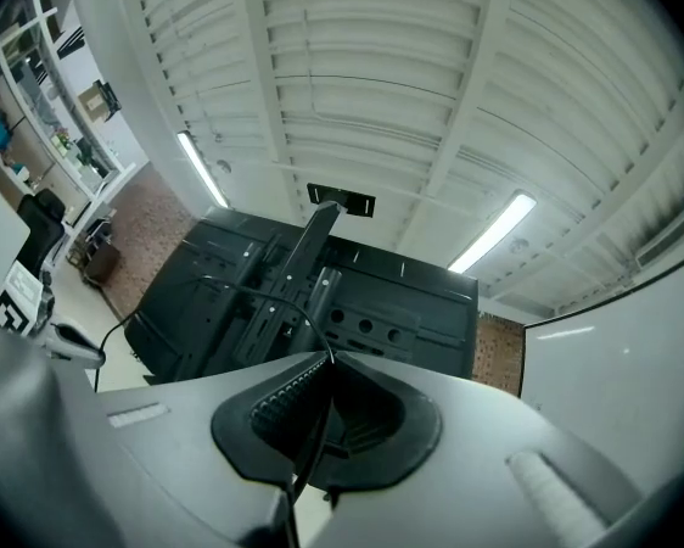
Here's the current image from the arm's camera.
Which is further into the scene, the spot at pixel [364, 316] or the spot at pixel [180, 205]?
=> the spot at pixel [180, 205]
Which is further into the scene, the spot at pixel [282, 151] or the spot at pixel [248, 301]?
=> the spot at pixel [282, 151]
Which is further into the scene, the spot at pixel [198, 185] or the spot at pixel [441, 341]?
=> the spot at pixel [198, 185]
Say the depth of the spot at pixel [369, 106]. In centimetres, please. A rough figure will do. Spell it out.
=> one hundred eight centimetres
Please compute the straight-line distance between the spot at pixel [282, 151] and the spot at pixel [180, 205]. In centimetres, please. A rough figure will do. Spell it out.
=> three hundred twenty-seven centimetres
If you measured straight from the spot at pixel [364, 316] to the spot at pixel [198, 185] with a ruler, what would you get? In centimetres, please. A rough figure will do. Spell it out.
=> three hundred sixty-nine centimetres
